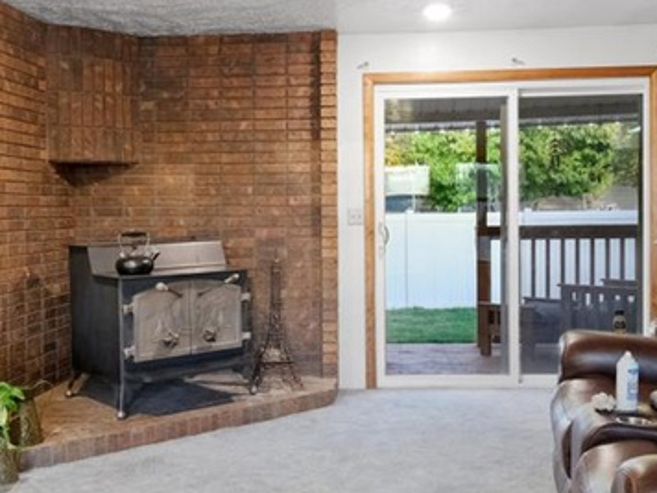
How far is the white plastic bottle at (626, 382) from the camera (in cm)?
275.0
